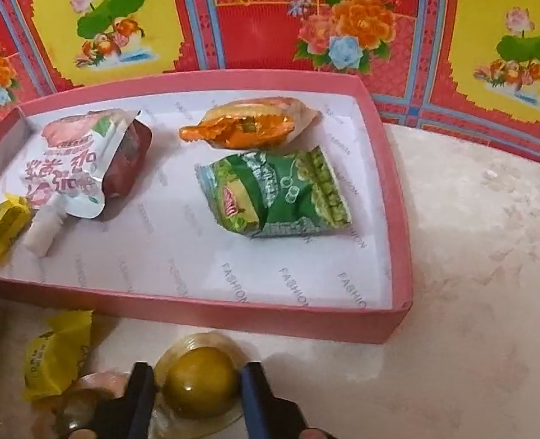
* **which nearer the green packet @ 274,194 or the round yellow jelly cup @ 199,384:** the round yellow jelly cup
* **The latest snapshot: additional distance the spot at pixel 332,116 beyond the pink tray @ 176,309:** 12 centimeters
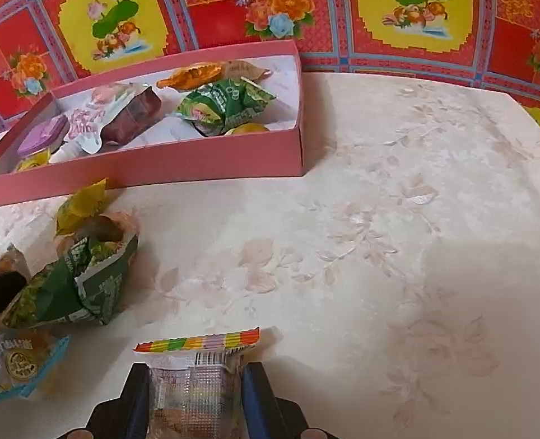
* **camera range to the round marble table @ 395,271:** 15 centimeters
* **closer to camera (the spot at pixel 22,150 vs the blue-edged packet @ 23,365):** the blue-edged packet @ 23,365
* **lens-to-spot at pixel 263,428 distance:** 7 centimeters
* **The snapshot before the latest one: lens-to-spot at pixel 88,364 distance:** 12 centimeters
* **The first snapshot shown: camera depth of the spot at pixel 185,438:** 10 centimeters
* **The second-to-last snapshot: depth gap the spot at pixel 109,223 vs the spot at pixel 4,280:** 6 centimeters
